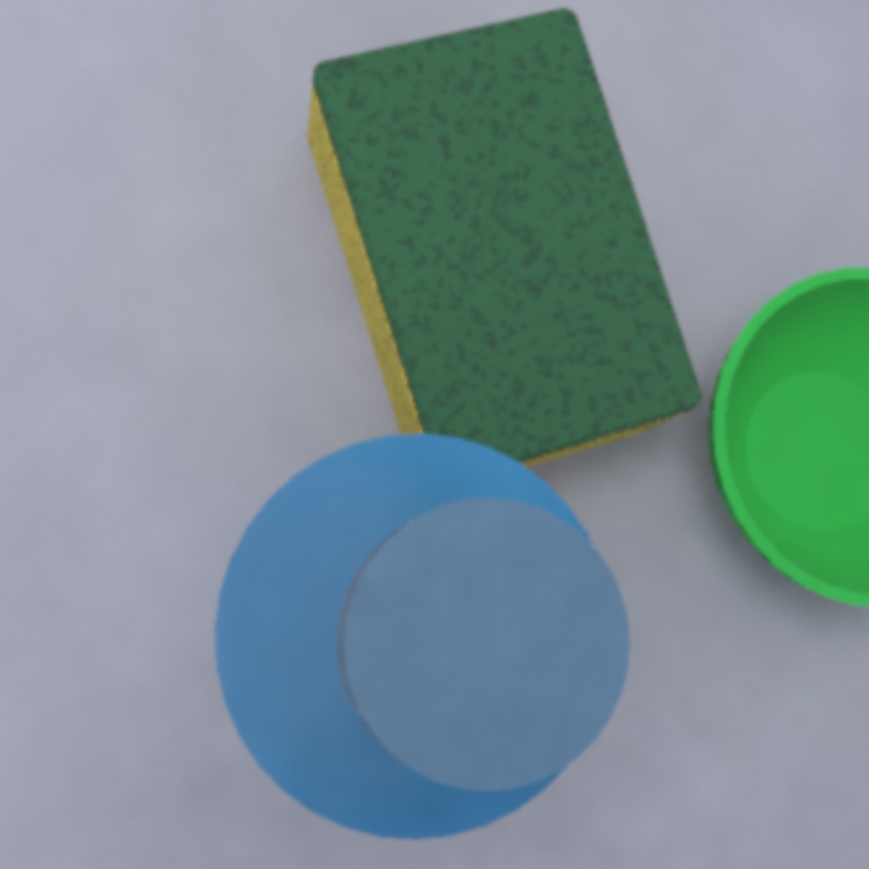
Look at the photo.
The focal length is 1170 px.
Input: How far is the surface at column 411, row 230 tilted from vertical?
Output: Around 90°.
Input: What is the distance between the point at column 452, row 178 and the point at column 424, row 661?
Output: Around 175 millimetres.
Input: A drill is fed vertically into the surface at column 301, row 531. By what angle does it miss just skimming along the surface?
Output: Around 26°.
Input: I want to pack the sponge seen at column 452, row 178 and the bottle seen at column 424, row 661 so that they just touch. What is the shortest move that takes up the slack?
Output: Around 7 millimetres.
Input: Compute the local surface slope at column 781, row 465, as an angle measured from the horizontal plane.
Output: Around 0°.
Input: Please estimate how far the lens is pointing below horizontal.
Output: Around 78°.
